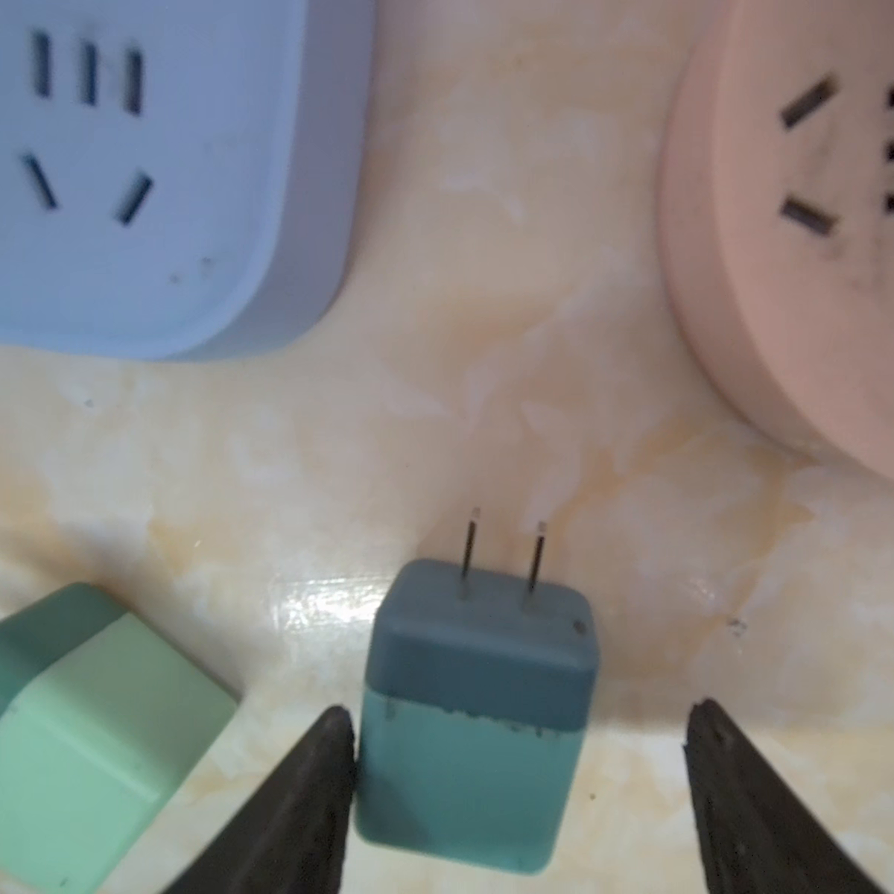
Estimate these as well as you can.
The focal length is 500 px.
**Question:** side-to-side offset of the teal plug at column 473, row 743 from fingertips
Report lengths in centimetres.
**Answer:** left by 0.7 cm

